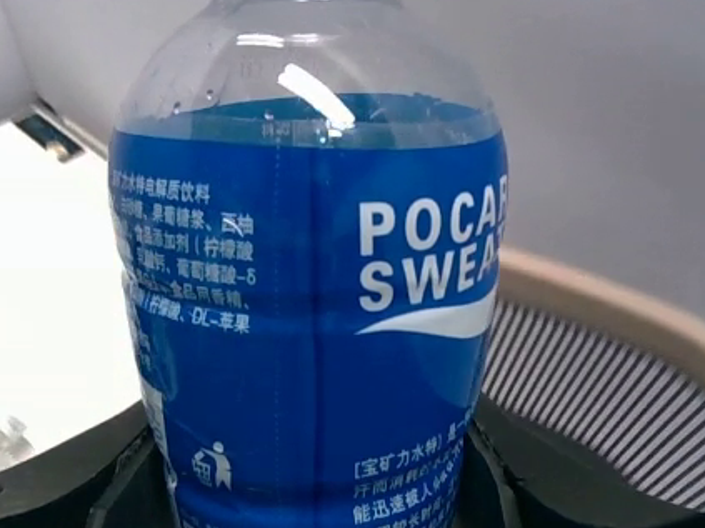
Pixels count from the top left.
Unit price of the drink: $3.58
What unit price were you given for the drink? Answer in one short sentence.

The drink's unit price is $3.58.

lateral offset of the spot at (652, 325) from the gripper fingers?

0.15 m right.

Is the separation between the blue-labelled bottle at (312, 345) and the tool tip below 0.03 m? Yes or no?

No.

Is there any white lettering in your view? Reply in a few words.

Yes, there is.

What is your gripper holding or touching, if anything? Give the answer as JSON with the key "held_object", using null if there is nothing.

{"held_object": "Pocari Sweat bottle"}

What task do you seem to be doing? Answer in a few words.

Gripping or moving a drink bottle

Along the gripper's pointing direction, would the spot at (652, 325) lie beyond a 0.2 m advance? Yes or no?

No.

